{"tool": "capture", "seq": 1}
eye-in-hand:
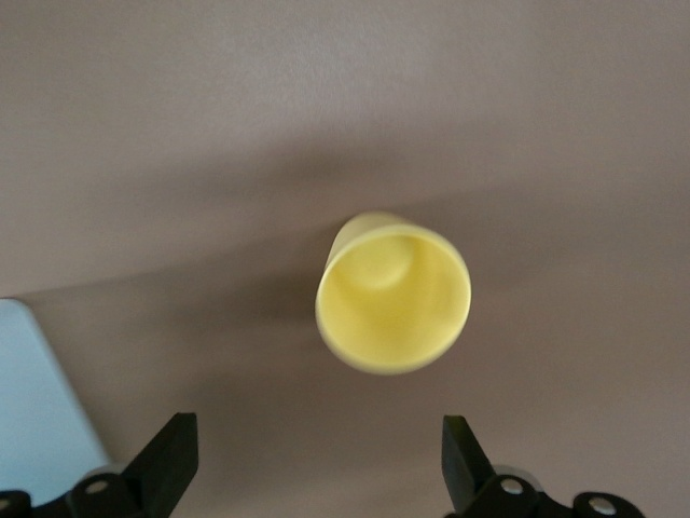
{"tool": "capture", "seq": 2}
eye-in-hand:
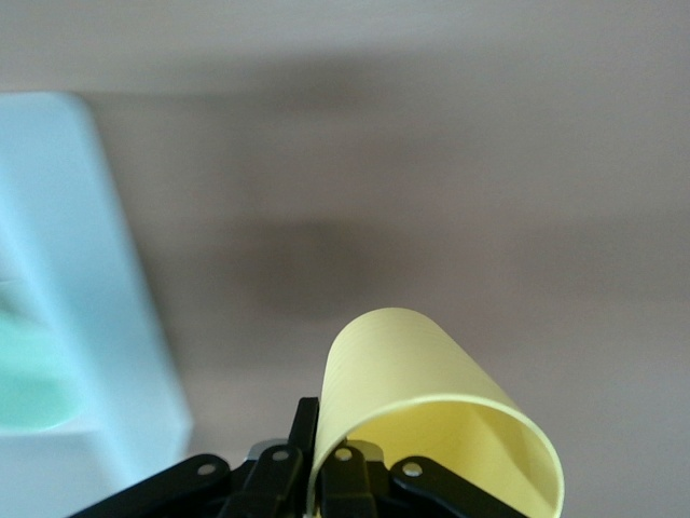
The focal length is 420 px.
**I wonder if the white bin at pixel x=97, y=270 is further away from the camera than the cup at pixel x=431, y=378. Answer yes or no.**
yes

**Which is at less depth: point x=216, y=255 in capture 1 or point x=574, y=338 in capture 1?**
point x=216, y=255 in capture 1

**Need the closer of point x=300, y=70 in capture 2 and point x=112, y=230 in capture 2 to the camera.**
point x=300, y=70 in capture 2

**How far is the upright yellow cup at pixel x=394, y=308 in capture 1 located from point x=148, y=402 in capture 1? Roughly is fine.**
about 204 millimetres

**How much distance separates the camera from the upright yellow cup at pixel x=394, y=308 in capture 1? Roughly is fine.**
about 274 millimetres

